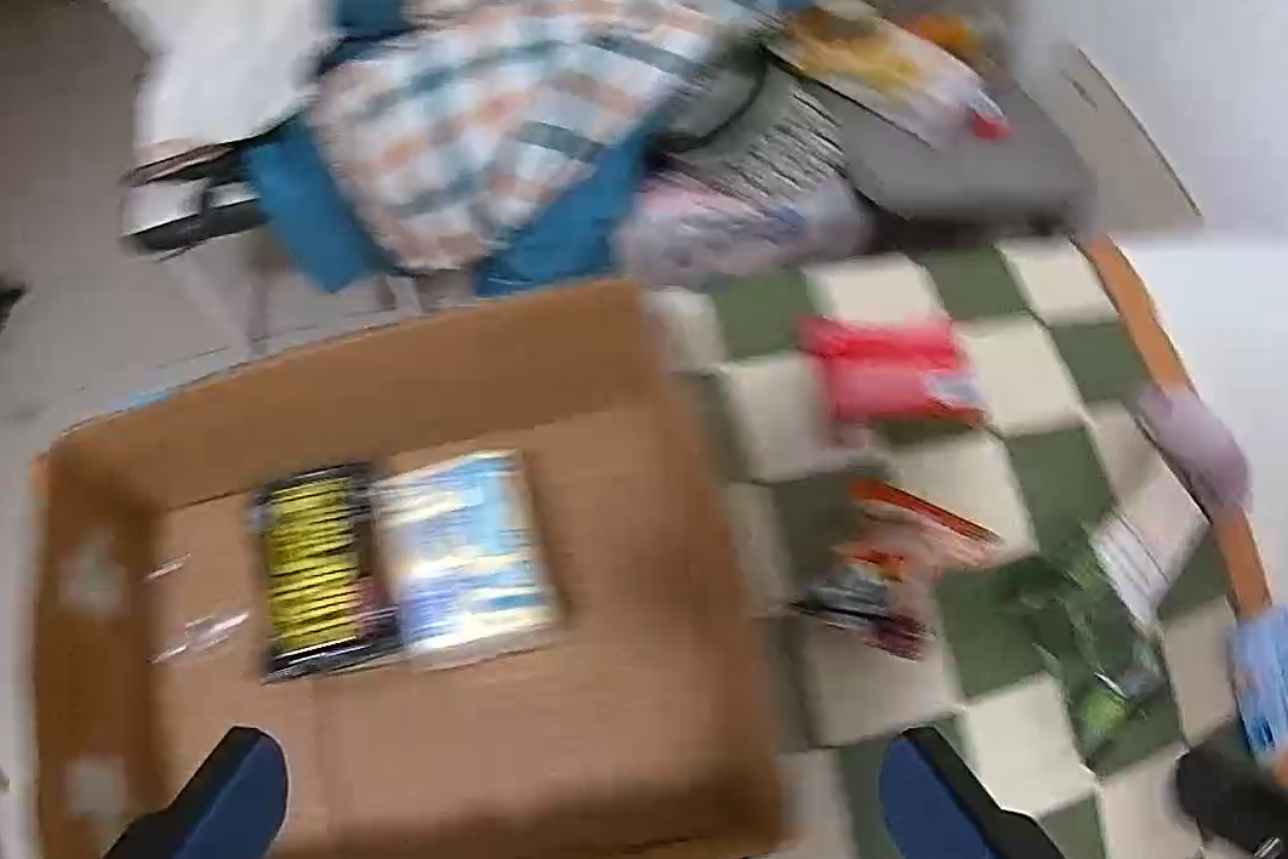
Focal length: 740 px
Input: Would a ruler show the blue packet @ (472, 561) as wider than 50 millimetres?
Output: Yes.
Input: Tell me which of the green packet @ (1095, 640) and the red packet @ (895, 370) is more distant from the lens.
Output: red packet
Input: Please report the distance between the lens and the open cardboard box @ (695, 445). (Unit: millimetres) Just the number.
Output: 293
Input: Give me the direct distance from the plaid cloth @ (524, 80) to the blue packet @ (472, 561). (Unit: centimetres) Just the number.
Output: 66.2
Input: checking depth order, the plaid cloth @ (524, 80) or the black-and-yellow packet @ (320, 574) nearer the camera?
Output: black-and-yellow packet
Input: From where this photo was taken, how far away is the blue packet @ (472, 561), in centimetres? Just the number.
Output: 33.4
